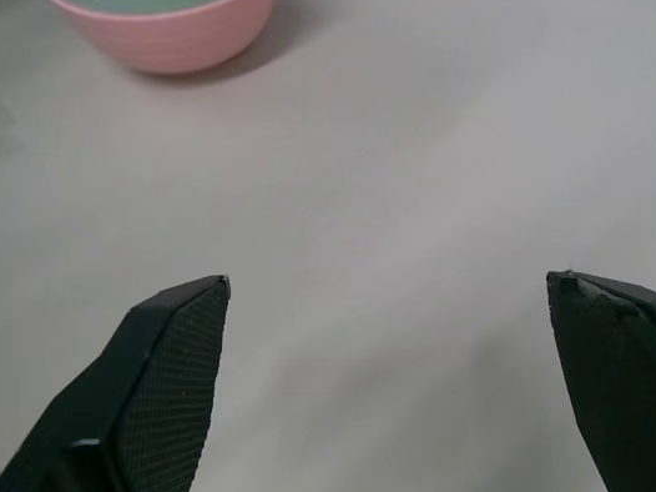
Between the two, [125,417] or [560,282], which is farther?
[560,282]

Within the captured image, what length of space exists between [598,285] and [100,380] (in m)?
0.078

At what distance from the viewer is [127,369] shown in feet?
0.212

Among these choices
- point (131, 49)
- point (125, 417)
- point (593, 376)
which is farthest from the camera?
point (131, 49)

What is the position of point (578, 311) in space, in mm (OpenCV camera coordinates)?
(45, 12, 86)

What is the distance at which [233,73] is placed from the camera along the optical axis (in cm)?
28.6

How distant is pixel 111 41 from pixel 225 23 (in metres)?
0.056

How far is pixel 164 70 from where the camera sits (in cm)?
26.2

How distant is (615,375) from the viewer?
74 millimetres

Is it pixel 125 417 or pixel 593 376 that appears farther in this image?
pixel 593 376

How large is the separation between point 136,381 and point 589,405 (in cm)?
7.1

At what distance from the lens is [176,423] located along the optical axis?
0.238 feet

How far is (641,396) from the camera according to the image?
0.068 m

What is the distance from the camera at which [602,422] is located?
0.077 m

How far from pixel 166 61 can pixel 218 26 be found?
0.033m

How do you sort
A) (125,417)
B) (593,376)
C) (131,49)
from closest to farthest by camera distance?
(125,417) → (593,376) → (131,49)

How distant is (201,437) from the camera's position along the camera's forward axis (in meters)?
0.084

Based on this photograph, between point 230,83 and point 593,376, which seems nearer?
point 593,376

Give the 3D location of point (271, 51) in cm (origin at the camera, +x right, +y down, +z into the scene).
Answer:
(-3.4, -11.8, 29.7)

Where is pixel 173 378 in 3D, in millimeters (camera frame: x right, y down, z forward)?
(-22, 19, 72)

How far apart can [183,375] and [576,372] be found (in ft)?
0.220

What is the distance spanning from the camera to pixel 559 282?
9.6cm
